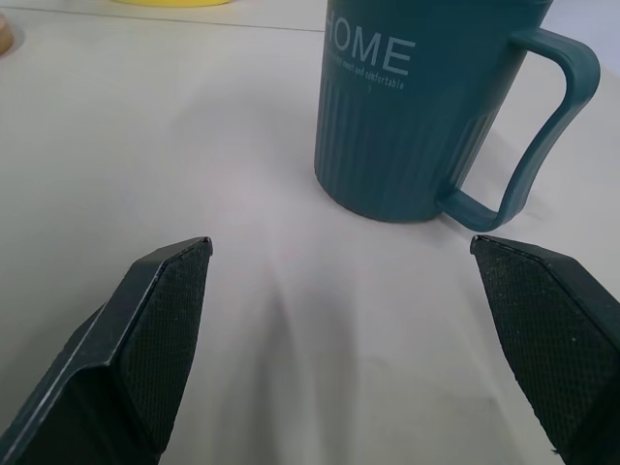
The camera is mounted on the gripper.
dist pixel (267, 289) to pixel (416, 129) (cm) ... 7.9
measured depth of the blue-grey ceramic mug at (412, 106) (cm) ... 13.0
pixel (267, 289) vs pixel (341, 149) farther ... pixel (341, 149)
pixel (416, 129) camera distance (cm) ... 13.7
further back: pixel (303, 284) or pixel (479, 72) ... pixel (303, 284)
